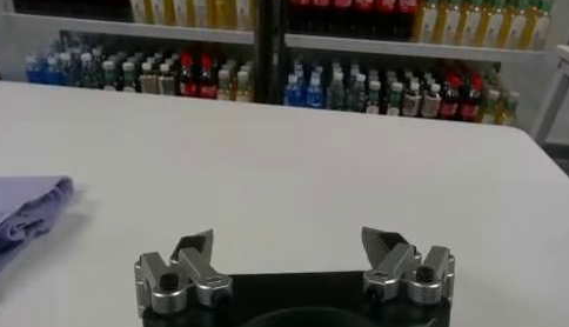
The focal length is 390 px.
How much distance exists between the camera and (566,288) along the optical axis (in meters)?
0.327

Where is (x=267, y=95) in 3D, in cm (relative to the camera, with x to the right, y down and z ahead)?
(-6.1, -24.7, 144.8)

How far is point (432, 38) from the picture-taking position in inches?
52.66

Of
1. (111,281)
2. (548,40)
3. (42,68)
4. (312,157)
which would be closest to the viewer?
(111,281)

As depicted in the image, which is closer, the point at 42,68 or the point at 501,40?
the point at 501,40

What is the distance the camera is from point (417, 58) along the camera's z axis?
1.555 m

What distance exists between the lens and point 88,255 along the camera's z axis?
0.340 meters

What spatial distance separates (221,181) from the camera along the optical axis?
44.6cm

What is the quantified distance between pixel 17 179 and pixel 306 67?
1275mm

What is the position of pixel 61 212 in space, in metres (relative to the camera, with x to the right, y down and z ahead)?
(-0.219, 0.048, 0.387)

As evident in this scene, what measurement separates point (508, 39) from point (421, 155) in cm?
106.0

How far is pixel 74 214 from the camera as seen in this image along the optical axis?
0.386m

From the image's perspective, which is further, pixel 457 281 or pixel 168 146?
pixel 168 146

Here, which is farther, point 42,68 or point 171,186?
point 42,68

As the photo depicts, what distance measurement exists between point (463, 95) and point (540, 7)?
355 mm

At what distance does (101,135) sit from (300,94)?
99.6 cm

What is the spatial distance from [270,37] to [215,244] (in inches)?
41.32

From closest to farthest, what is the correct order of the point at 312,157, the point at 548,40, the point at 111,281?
the point at 111,281
the point at 312,157
the point at 548,40

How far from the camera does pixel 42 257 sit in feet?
1.105

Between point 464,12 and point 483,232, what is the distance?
1131mm

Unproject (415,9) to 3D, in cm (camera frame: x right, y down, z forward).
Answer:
(44.2, -51.5, 131.4)

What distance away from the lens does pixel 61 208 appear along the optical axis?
0.392 metres

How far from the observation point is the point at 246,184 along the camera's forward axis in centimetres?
44.4
